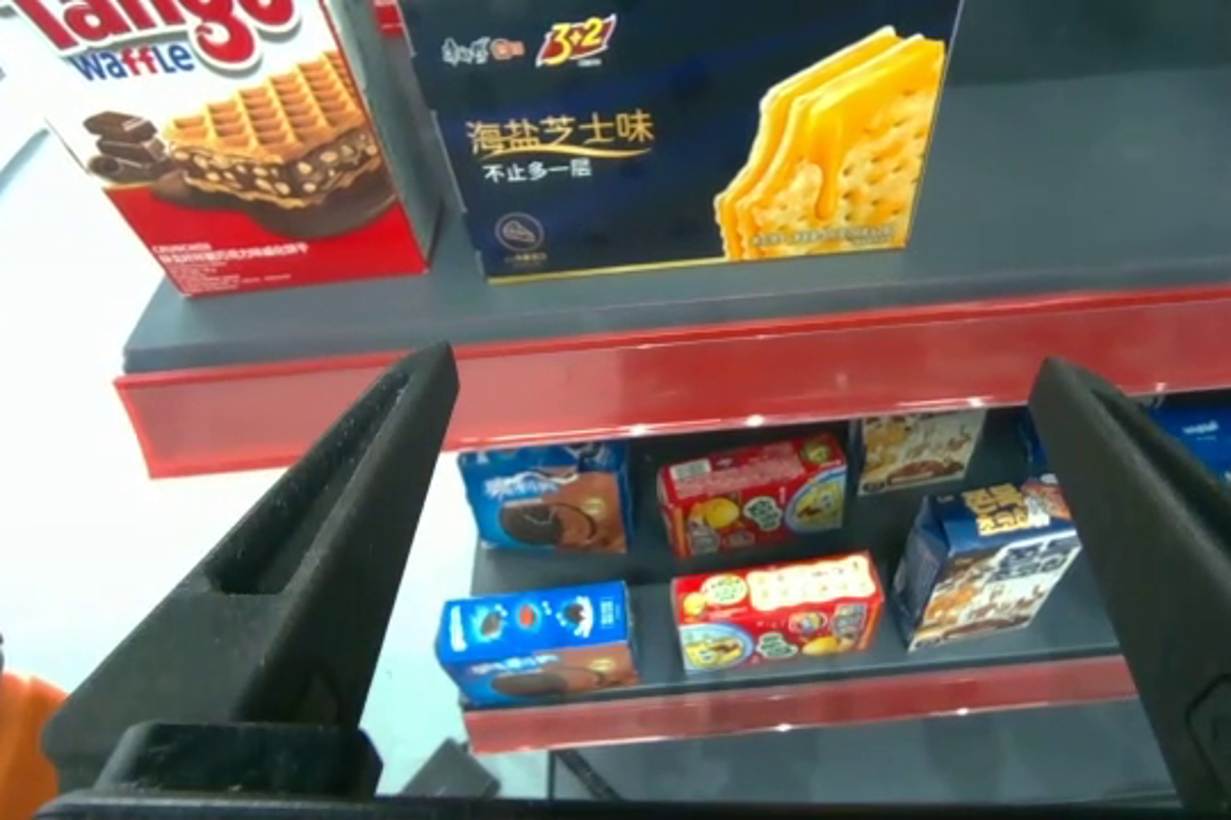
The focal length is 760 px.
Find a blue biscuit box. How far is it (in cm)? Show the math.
Location: (530, 645)
Edge pixels: (439, 656), (627, 635)
Size in pixels = √((627 - 439)² + (656 - 635)²) = 189 px
True size ≈ 12.6 cm
Depth = focal length × true size / size in pixels = 760 × 12.6 / 189 = 50.7 cm
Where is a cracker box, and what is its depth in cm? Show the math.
Location: (787, 611)
Edge pixels: (681, 626), (882, 598)
Size in pixels = √((882 - 681)² + (626 - 598)²) = 203 px
True size ≈ 14.1 cm
Depth = focal length × true size / size in pixels = 760 × 14.1 / 203 = 52.8 cm
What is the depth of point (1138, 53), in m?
0.362
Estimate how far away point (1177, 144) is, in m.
0.314
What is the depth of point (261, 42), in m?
0.208
